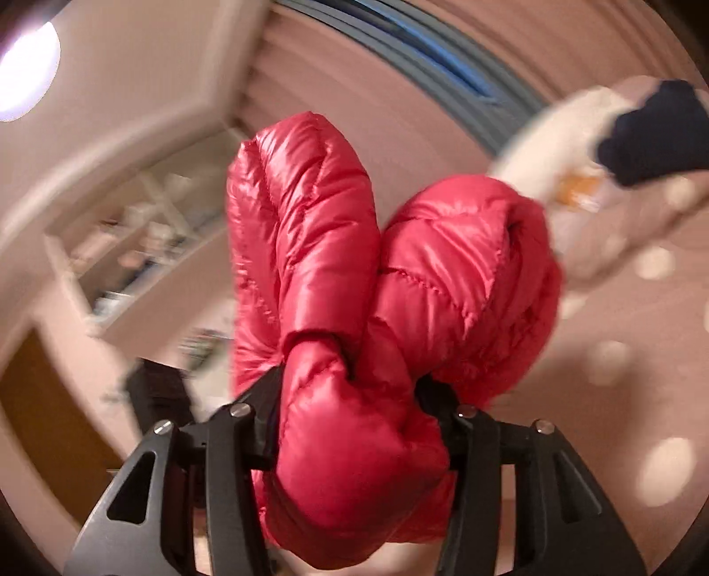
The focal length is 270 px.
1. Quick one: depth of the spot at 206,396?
About 107.7 centimetres.
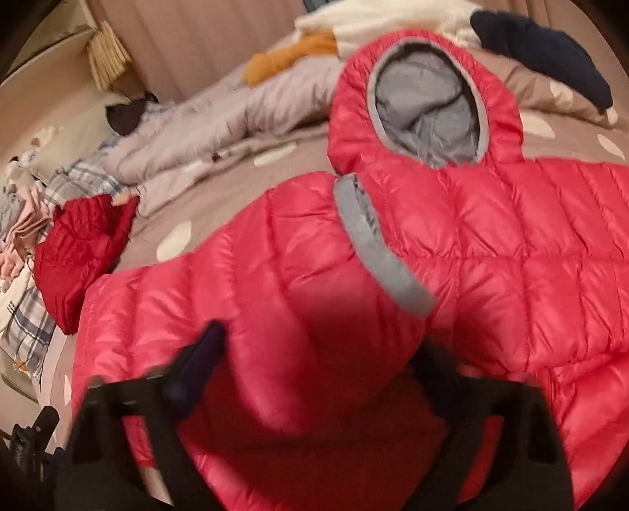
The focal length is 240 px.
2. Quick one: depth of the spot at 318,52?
About 36.6 centimetres.
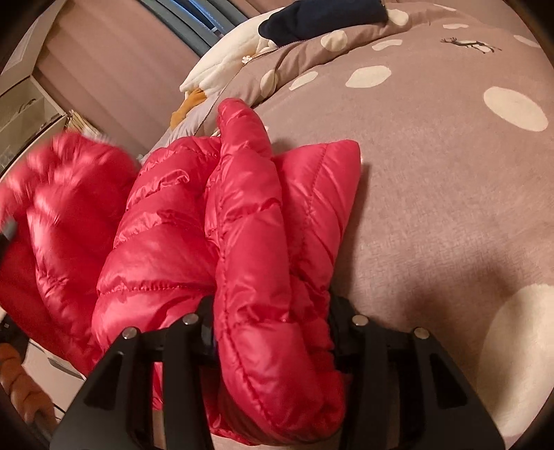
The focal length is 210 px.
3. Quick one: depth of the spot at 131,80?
About 93.2 centimetres.
